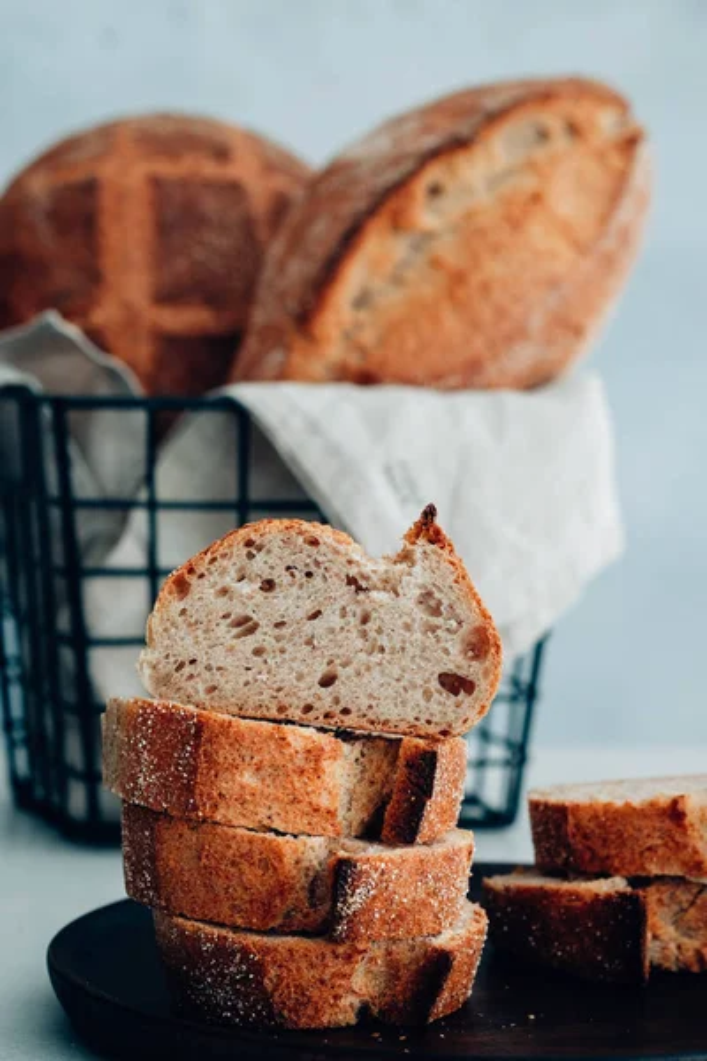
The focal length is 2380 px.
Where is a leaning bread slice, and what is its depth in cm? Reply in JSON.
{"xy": [280, 773], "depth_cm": 74.9}
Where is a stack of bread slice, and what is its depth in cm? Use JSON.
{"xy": [306, 778], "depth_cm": 75.0}
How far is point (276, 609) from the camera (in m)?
0.774
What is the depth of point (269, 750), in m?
0.749
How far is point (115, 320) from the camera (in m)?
1.102
